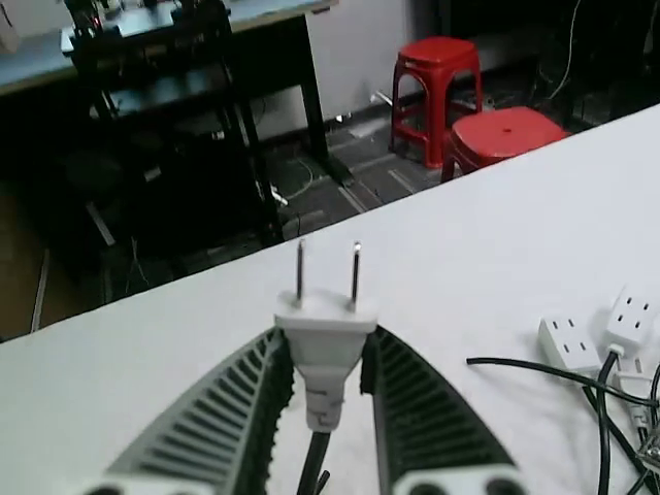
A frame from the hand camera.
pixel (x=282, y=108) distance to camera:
205.3 centimeters
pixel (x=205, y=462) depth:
8.3 centimeters
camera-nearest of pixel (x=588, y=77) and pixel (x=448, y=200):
Pixel (x=448, y=200)
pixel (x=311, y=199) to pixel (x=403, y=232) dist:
134.2 centimeters
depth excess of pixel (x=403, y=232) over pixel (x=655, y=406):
17.6 centimeters
